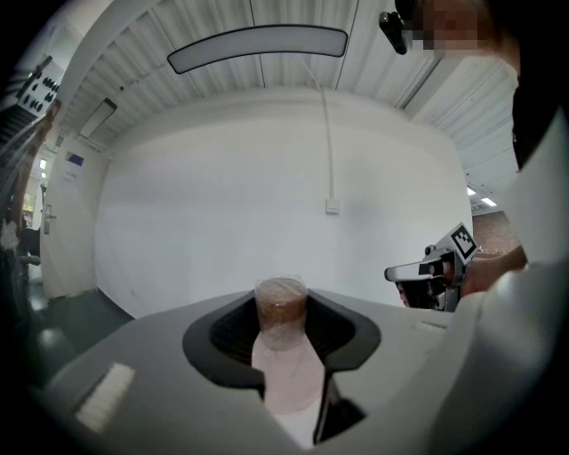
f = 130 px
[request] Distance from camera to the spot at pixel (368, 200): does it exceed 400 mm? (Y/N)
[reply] Y
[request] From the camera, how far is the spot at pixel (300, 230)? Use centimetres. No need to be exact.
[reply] 84
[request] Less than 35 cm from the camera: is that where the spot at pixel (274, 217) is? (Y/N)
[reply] N
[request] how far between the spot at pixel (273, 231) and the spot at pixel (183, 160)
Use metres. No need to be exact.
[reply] 1.01
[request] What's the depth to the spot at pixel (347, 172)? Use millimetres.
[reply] 870
